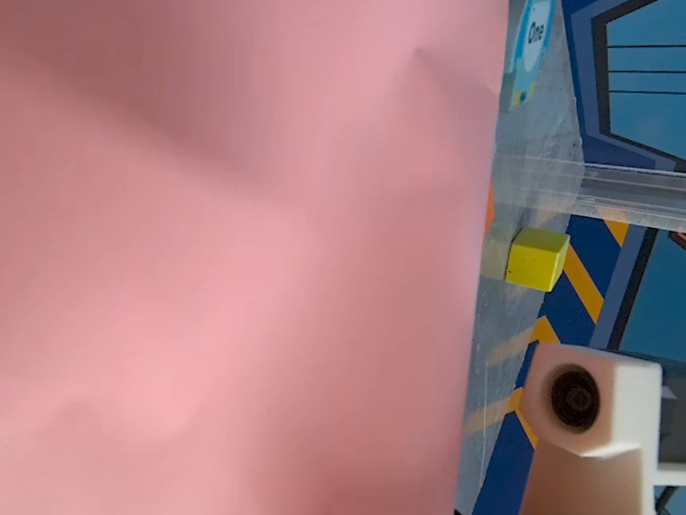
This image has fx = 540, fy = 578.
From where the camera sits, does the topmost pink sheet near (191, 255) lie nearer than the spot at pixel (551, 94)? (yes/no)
yes

